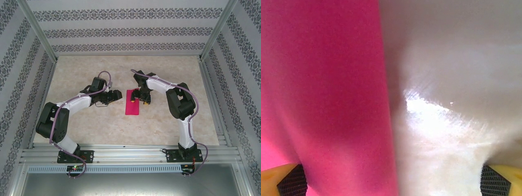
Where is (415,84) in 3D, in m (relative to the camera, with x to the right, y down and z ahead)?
(0.008, -0.004, 0.078)

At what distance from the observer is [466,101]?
0.078 m

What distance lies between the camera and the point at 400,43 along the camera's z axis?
2.82 inches

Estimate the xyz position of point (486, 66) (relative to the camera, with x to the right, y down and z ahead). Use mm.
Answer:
(27, -9, 70)

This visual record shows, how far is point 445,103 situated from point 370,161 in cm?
3.3

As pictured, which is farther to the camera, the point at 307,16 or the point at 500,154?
the point at 500,154

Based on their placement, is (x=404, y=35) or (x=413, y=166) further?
(x=413, y=166)

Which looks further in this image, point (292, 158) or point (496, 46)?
point (292, 158)

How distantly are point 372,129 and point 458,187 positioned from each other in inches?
1.75

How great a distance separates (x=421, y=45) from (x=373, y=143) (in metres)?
0.037

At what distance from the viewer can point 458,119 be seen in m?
0.082

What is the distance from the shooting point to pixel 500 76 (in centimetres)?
7.1

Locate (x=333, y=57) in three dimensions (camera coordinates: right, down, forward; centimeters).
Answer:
(-1.6, -1.2, 6.9)

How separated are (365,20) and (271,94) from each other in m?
0.044

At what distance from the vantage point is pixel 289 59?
0.240ft

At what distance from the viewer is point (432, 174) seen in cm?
9.9

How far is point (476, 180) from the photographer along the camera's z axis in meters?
0.095

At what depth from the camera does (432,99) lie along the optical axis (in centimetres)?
8.0

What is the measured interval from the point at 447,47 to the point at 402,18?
0.015 metres

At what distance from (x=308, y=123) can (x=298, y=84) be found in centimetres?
1.4

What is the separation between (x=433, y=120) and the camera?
0.276 ft
